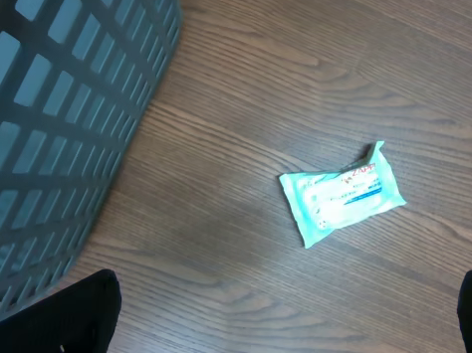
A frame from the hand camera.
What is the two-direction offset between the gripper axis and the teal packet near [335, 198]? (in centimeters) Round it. You'd move 5 centimeters to the right and 10 centimeters down.
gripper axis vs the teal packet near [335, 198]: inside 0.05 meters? no
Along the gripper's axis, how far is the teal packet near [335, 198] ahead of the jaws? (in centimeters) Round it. 23 centimeters along the approach axis.
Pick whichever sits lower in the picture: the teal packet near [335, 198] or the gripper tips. In the picture, the gripper tips appear lower than the teal packet near [335, 198].
